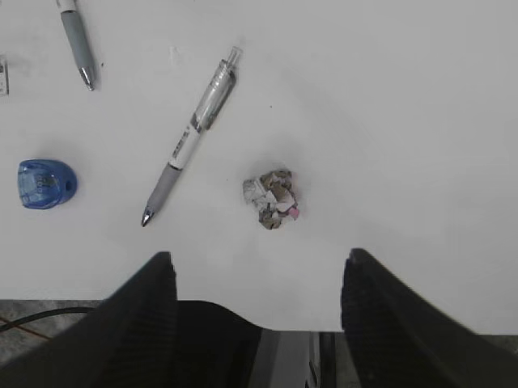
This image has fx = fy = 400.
Robot self-check: advance 140 mm in gripper direction; still short of the blue sharpener?
A. Yes B. No
A
Which way should the end effector shift to line up with the paper ball, left or right?
A. left B. right
B
Where does the blue sharpener sit laterally compared with the fingertips?
A. 156 mm left B. 156 mm right
A
Q: lateral offset of the grey pen from the end effector's fingertips.
A. 44 mm right B. 44 mm left
B
